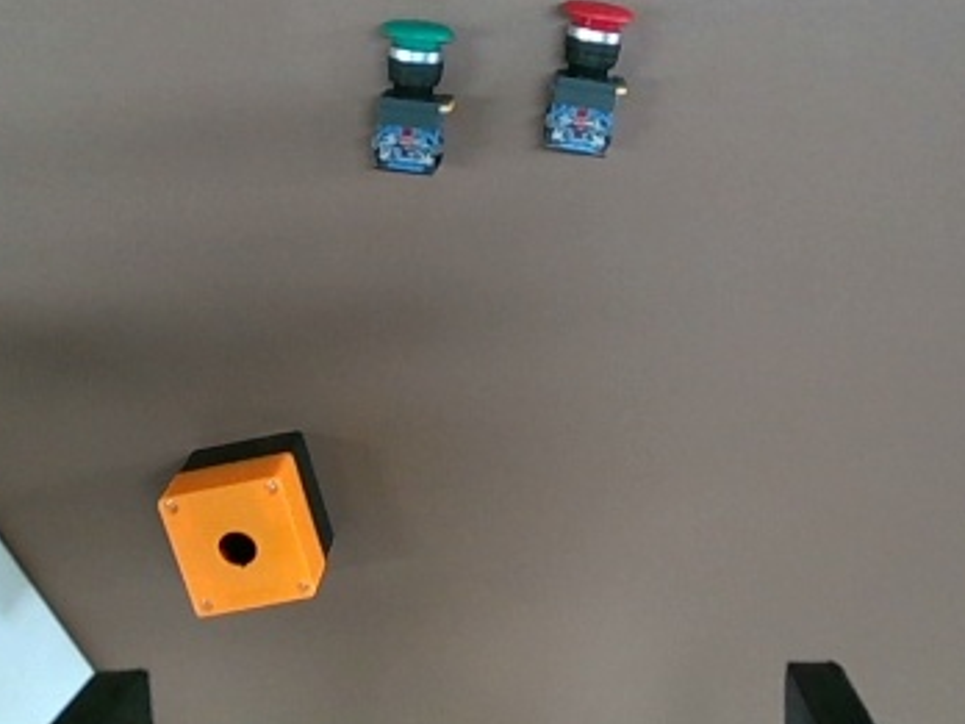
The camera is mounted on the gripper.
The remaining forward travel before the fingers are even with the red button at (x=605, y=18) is 410 mm.
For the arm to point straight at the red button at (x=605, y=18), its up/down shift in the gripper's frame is 155 mm up.
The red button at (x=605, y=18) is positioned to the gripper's right.
